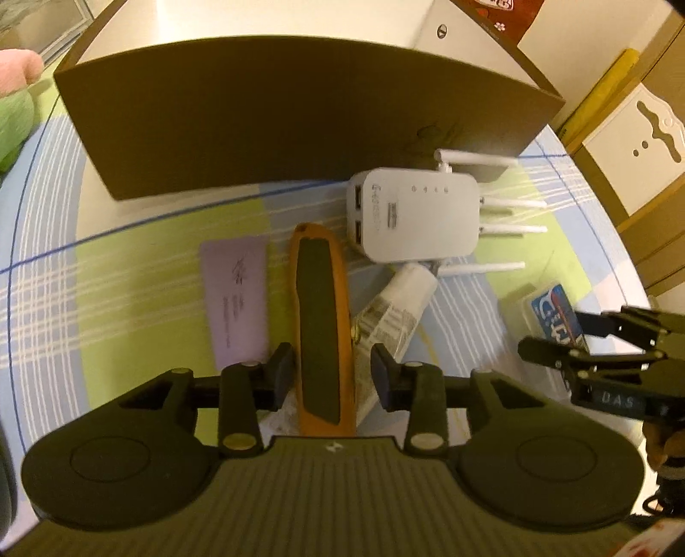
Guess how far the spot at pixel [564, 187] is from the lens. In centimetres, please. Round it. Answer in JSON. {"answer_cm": 32}
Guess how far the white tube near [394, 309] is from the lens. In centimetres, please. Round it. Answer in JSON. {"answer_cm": 18}
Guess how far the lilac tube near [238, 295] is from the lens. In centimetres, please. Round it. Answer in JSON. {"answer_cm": 19}
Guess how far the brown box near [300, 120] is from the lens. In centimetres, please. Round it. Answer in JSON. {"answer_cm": 17}
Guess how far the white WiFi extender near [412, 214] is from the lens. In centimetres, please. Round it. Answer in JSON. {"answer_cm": 19}
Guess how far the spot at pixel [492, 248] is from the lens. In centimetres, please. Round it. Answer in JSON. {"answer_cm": 25}
